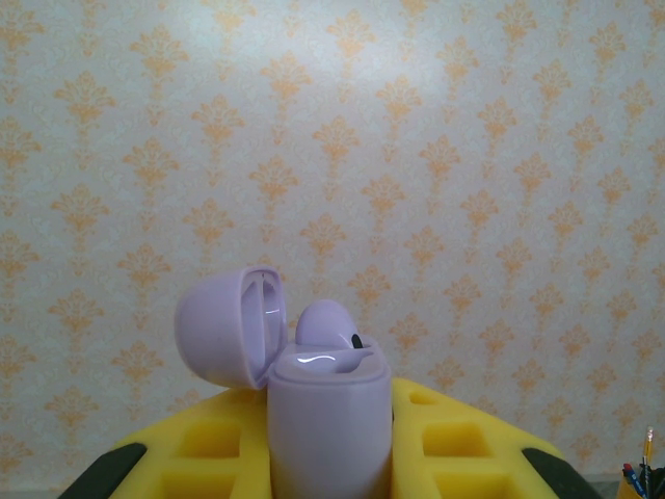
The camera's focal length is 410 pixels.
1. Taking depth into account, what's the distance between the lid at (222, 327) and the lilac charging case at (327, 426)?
It comes to 2.1 centimetres.
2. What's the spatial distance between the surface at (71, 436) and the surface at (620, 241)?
They're about 82.3 centimetres apart.
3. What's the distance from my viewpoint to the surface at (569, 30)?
About 54.6 centimetres from the camera.
